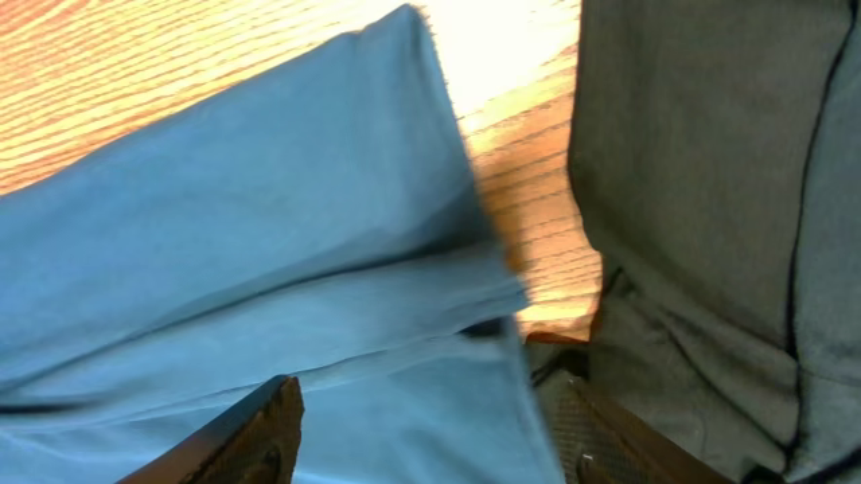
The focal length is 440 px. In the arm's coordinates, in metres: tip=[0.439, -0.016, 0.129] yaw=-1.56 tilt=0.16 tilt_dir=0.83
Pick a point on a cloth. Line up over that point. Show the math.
Cloth: at (706, 82)
Going straight down, the gripper lands at: (459, 227)
Gap right in the picture: about 0.100 m
Gap up in the picture: about 0.069 m
Picture right, in the arm's axes = (cos(yaw), sin(yaw)) = (cos(-1.56), sin(-1.56)) = (0.011, -1.000)
Picture up, in the arm's axes = (-sin(yaw), cos(yaw)) = (1.000, 0.011)
Move = gap right * picture right + gap up * picture up = 0.100 * (0.011, -1.000) + 0.069 * (1.000, 0.011) = (0.070, -0.099) m
Target = tip + move = (0.439, -0.016) + (0.070, -0.099) = (0.509, -0.115) m
Length of the move = sqrt(0.070^2 + (-0.099)^2) = 0.121 m
Already lined up (within 0.02 m)? 0.121 >= 0.02, so no
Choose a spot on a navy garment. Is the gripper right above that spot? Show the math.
Navy garment: at (261, 244)
Going straight down, the gripper lands at: (459, 227)
Gap right in the picture: about -0.108 m
Gap up in the picture: about -0.015 m
Picture right, in the arm's axes = (cos(yaw), sin(yaw)) = (cos(-1.56), sin(-1.56)) = (0.011, -1.000)
Picture up, in the arm's axes = (-sin(yaw), cos(yaw)) = (1.000, 0.011)
Move = gap right * picture right + gap up * picture up = -0.108 * (0.011, -1.000) + (-0.015) * (1.000, 0.011) = (-0.016, 0.108) m
Target = tip + move = (0.439, -0.016) + (-0.016, 0.108) = (0.423, 0.092) m
Length of the move = sqrt((-0.016)^2 + 0.108^2) = 0.109 m
Lined up (within 0.02 m)? 0.109 >= 0.02, so no
